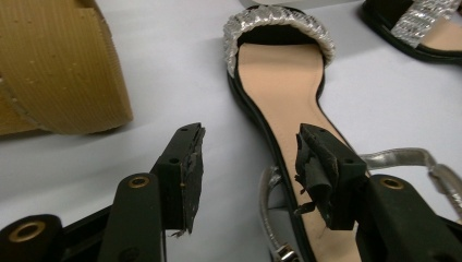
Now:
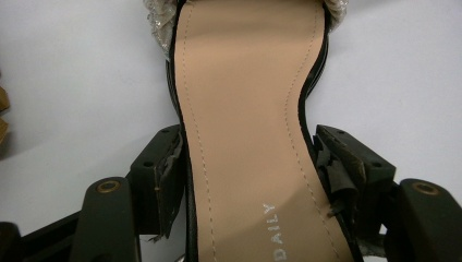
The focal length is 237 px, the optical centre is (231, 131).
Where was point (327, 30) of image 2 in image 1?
[324, 65]
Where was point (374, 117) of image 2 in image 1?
[356, 119]
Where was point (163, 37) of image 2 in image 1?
[233, 62]
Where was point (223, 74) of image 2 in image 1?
[269, 85]
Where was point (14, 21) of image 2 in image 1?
[127, 49]
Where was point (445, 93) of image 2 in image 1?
[395, 108]
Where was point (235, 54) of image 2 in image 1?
[274, 74]
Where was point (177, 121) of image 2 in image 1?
[236, 114]
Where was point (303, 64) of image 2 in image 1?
[313, 83]
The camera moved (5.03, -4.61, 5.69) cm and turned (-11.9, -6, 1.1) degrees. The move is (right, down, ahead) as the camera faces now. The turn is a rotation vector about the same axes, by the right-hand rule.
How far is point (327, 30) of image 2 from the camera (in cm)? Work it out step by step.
In image 1: (324, 65)
Lens distortion: small
Corrected for the turn = (324, 65) rotated by (11.9, 6, -1.1) degrees = (362, 0)
Parallax in x = 362 - 327 = 35 px
Pixels from centre = 362 - 231 = 131 px
Depth = (focal length * move right - pixels from centre * move ahead) / parallax = (237 * 5.03 - 131 * 5.69) / 35 = (1192.11 - 745.39) / 35 = 446.72 / 35 = 12.8 cm
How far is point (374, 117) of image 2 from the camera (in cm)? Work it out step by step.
In image 1: (356, 119)
Lens distortion: small
Corrected for the turn = (356, 119) rotated by (11.9, 6, -1.1) degrees = (394, 63)
Parallax in y = 63 - 117 = -54 px
Pixels from centre = 63 - 131 = -68 px
Depth = (focal length * move down - pixels from centre * move ahead) / parallax = (237 * (-4.61) - (-68) * 5.69) / (-54) = (-1092.57 - (-386.92)) / (-54) = -705.65 / (-54) = 13.1 cm
